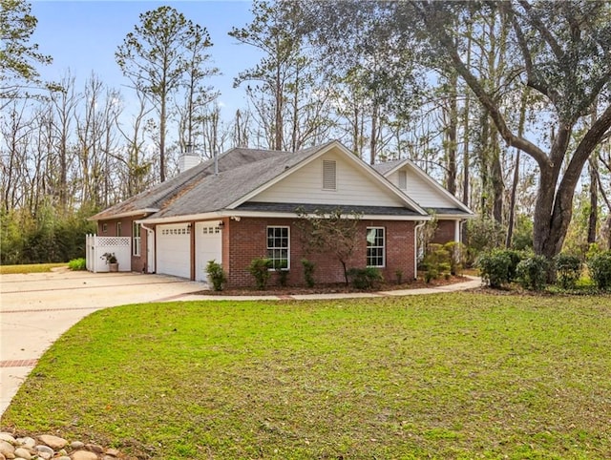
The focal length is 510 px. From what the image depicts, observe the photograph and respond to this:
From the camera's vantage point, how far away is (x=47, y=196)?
32.4m

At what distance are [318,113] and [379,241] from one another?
16.8 meters

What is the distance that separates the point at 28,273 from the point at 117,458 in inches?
823

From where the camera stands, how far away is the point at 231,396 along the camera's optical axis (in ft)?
17.3

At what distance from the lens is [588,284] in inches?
631

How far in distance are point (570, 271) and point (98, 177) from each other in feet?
99.7

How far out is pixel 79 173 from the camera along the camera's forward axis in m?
35.5

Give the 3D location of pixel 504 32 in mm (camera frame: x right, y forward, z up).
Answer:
(6130, 15828, 6071)

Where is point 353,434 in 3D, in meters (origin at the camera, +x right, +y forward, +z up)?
(0.42, 4.47, -1.78)

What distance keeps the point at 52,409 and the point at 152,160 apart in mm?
33668

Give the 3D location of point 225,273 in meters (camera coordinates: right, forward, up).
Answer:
(-2.31, 14.91, -1.26)

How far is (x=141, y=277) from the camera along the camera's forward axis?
19438 millimetres

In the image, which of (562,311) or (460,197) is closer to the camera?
(562,311)

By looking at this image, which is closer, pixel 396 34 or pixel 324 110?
pixel 396 34

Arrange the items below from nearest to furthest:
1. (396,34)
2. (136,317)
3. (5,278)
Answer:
(136,317) < (396,34) < (5,278)

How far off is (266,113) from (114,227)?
12.7 m

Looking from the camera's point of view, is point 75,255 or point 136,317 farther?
point 75,255

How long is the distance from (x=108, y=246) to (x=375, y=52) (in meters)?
14.7

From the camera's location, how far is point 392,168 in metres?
23.0

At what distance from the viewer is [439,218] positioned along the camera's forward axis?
2286cm

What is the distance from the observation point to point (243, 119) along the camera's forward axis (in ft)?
124

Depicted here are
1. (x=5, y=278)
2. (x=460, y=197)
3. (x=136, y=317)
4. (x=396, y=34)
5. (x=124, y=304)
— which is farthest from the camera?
(x=460, y=197)

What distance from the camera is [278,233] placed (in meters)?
15.7
